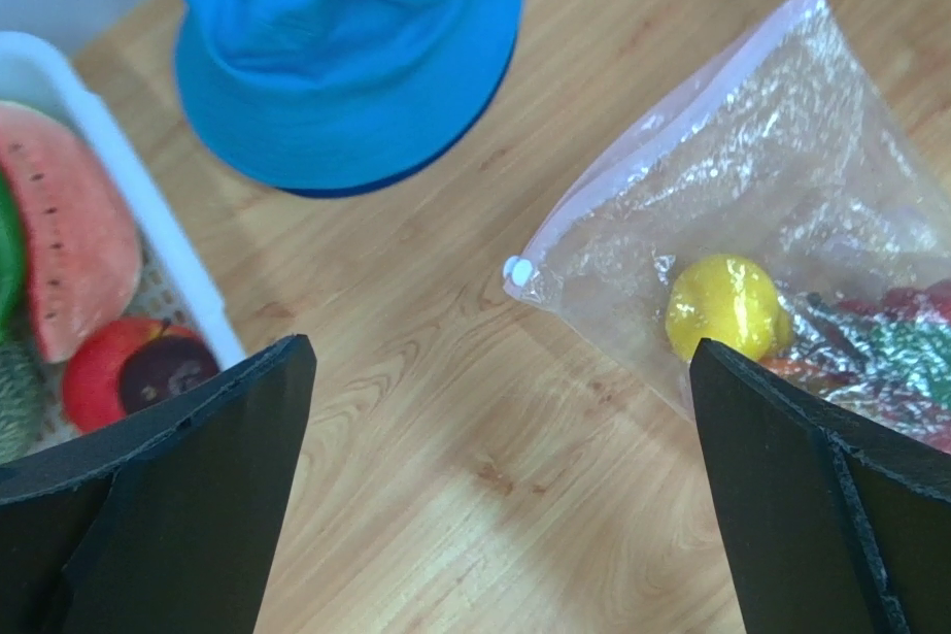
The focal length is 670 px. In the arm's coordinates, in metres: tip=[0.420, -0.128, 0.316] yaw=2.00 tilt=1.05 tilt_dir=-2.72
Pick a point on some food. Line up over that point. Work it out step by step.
Food: pixel (141, 362)
Spot straight below the gripper: (501, 378)
Gap right in the image ≈ -0.179 m
Gap up in the image ≈ 0.004 m
Image right, in the arm's axes = (cos(yaw), sin(yaw)) = (cos(2.00), sin(2.00)) = (-0.416, 0.909)
Image up, in the arm's axes = (-sin(yaw), cos(yaw)) = (-0.909, -0.416)
Move = gap right × image right + gap up × image up = -0.179 × (-0.416, 0.909) + 0.004 × (-0.909, -0.416) = (0.071, -0.164) m
Target = tip + move = (0.420, -0.128) + (0.071, -0.164) = (0.491, -0.292) m
Distance to move = √(0.071² + (-0.164)²) = 0.179 m
Lined up already (within 0.02 m)? 0.179 ≥ 0.02, so no
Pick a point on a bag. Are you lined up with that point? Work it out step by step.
Bag: pixel (755, 230)
Spot straight below the gripper: (501, 378)
Gap right in the image ≈ 0.174 m
Gap up in the image ≈ 0.101 m
Image right, in the arm's axes = (cos(yaw), sin(yaw)) = (cos(2.00), sin(2.00)) = (-0.416, 0.909)
Image up, in the arm's axes = (-sin(yaw), cos(yaw)) = (-0.909, -0.416)
Move = gap right × image right + gap up × image up = 0.174 × (-0.416, 0.909) + 0.101 × (-0.909, -0.416) = (-0.164, 0.116) m
Target = tip + move = (0.420, -0.128) + (-0.164, 0.116) = (0.256, -0.012) m
Distance to move = √((-0.164)² + 0.116²) = 0.201 m
Lined up (within 0.02 m)? 0.201 ≥ 0.02, so no
